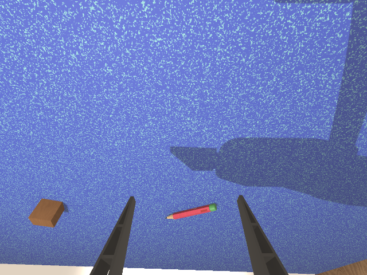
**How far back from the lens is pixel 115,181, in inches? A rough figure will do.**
9 inches.

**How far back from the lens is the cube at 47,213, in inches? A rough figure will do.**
10 inches.

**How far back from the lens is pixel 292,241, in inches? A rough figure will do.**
15 inches.

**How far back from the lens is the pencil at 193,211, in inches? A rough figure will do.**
10 inches.

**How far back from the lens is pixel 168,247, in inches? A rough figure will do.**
17 inches.

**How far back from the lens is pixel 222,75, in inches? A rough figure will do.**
5 inches.

